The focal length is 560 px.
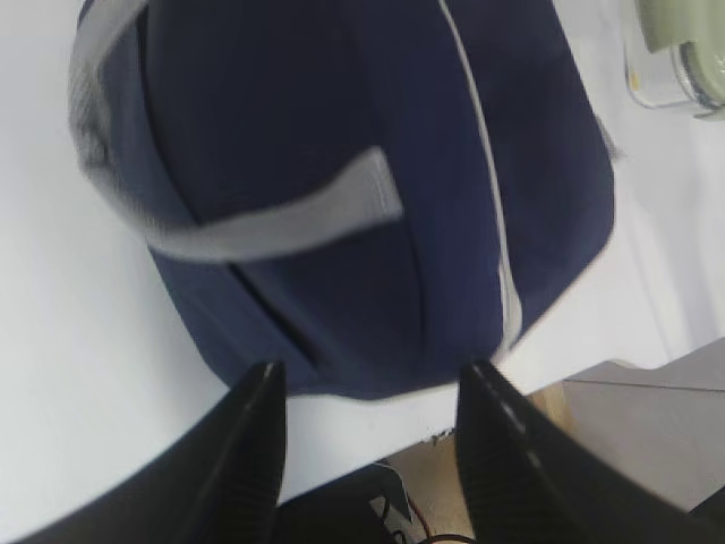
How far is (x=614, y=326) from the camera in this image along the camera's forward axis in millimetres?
471

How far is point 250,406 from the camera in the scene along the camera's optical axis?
0.09 m

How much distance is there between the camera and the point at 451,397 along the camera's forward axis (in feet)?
1.30

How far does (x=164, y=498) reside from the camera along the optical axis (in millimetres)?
69

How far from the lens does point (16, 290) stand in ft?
0.95

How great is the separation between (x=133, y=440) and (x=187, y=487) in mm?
267

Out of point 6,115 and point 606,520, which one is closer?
point 606,520

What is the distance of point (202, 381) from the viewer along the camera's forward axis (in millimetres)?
326

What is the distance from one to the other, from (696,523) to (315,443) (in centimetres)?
30.6

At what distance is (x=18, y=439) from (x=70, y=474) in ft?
0.10

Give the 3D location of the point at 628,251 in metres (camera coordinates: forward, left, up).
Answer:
(0.490, -0.232, 0.002)

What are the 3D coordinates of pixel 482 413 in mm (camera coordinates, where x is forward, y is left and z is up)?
(100, -21, -28)

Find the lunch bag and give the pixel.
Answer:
(339, 193)

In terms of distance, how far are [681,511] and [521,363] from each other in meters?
0.37

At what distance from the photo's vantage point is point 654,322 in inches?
19.37

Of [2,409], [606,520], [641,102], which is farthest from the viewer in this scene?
[641,102]

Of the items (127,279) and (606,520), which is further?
(127,279)

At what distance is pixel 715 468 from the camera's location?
3.665ft
